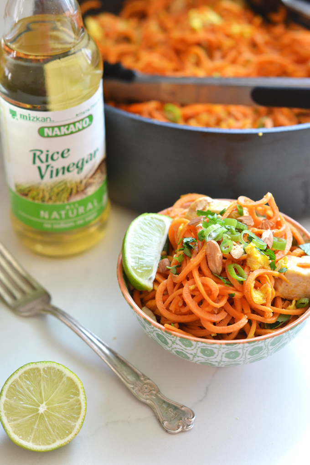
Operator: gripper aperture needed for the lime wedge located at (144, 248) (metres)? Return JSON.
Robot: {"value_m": 0.024}
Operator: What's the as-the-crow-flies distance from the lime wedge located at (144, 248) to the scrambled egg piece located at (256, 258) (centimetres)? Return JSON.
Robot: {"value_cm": 7.0}
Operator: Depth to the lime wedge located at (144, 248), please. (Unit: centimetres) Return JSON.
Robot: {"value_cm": 43.6}
